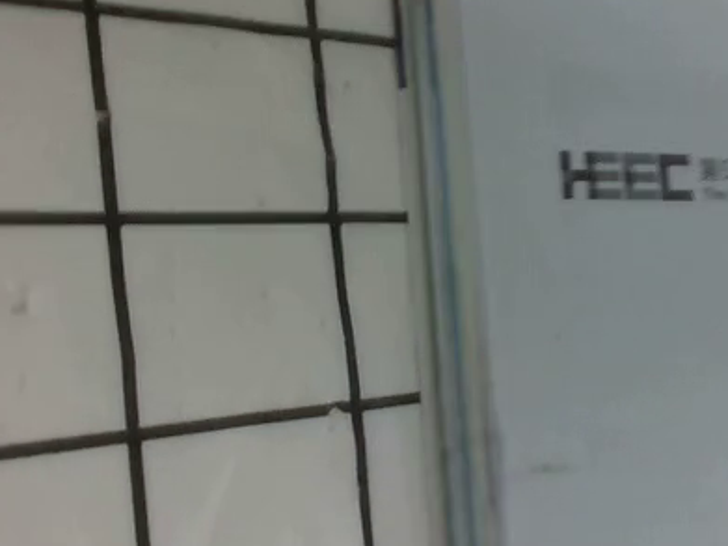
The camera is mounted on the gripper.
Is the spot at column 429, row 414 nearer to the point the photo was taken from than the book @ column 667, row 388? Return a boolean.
True

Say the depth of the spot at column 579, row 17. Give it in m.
About 0.328 metres.

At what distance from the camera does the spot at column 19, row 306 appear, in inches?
8.7 inches.

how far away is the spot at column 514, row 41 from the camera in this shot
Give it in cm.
31.0 centimetres, roughly.

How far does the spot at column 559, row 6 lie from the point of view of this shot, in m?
Approximately 0.323 metres.

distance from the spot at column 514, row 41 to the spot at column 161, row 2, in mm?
It's about 104 millimetres.

